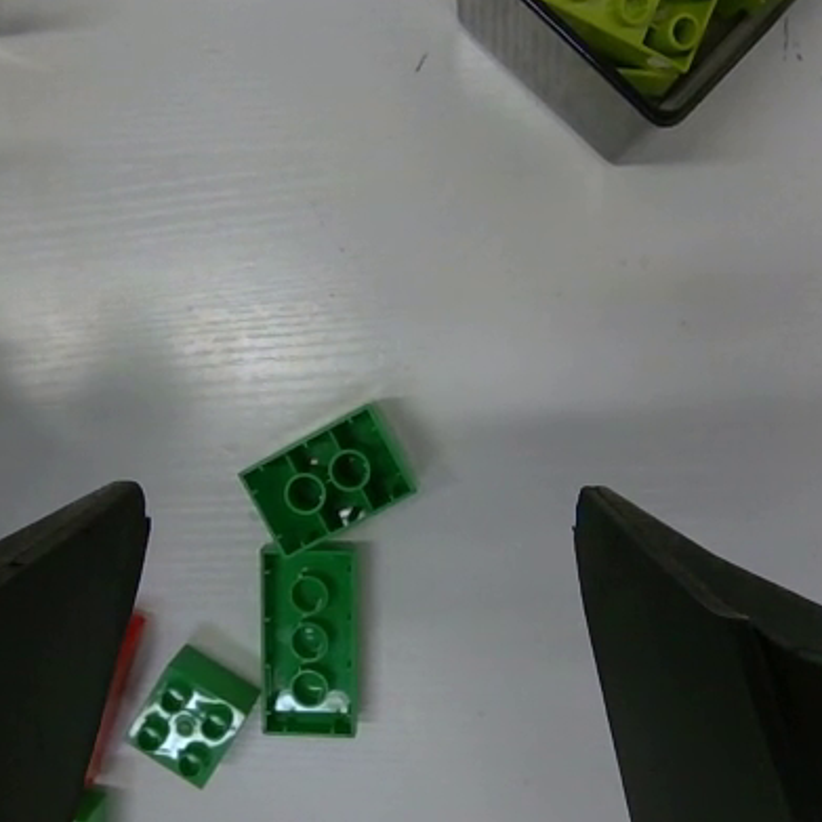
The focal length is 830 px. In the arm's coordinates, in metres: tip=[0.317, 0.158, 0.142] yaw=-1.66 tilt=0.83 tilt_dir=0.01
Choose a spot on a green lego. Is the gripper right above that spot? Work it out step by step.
Green lego: pixel (343, 474)
Where the gripper would land: (414, 441)
Offset right in the image ≈ -0.021 m
Offset up in the image ≈ -0.009 m
Image right, in the arm's axes = (cos(yaw), sin(yaw)) = (cos(-1.66), sin(-1.66)) = (-0.089, -0.996)
Image up, in the arm's axes = (-sin(yaw), cos(yaw)) = (0.996, -0.089)
Move = offset right · image right + offset up · image up = -0.021 · (-0.089, -0.996) + (-0.009) · (0.996, -0.089) = (-0.007, 0.022) m
Target = tip + move = (0.317, 0.158) + (-0.007, 0.022) = (0.310, 0.180) m
Distance to move = √((-0.007)² + 0.022²) = 0.023 m
Lined up (within 0.02 m)? 0.023 ≥ 0.02, so no
